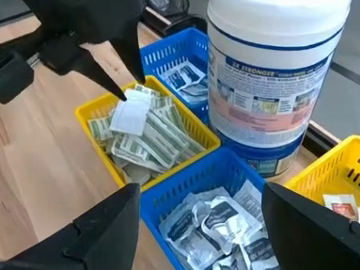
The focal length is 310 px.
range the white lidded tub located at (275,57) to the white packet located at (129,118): 0.17 meters
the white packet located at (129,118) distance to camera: 0.34 meters
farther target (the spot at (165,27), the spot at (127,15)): the spot at (165,27)
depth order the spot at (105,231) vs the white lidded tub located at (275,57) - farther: the white lidded tub located at (275,57)
